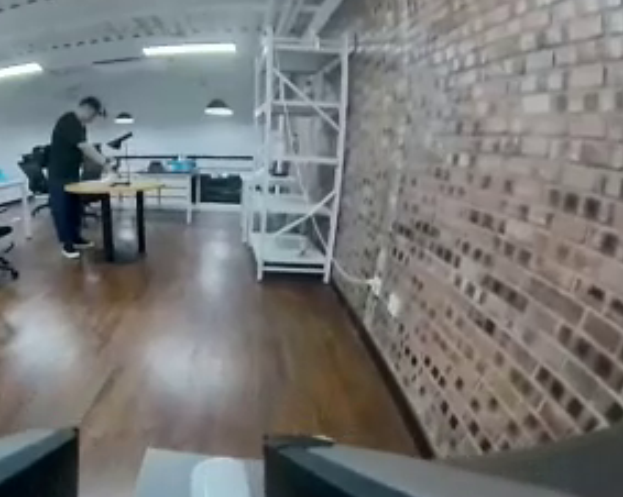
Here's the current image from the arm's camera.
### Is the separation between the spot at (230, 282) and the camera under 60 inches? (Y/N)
N.

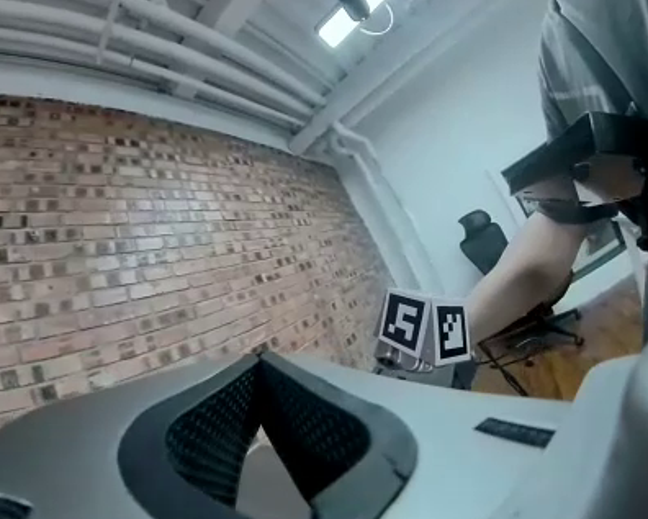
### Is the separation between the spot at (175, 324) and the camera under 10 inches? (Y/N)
N.

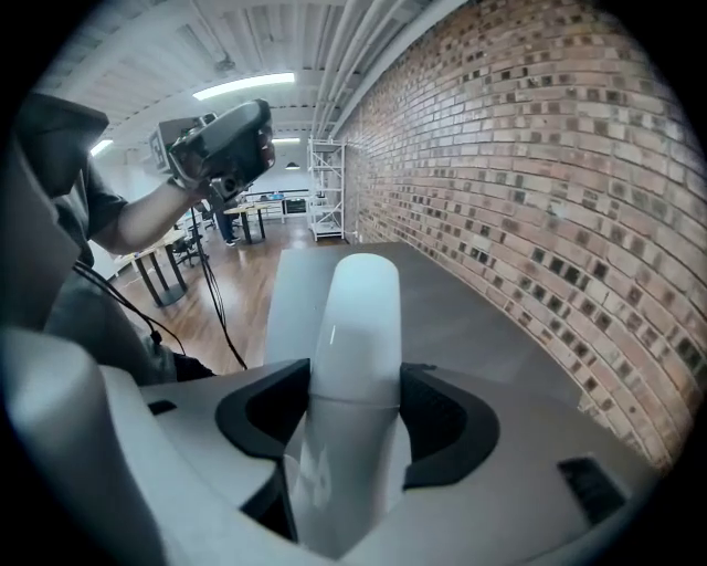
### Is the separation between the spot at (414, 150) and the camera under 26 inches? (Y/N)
N.

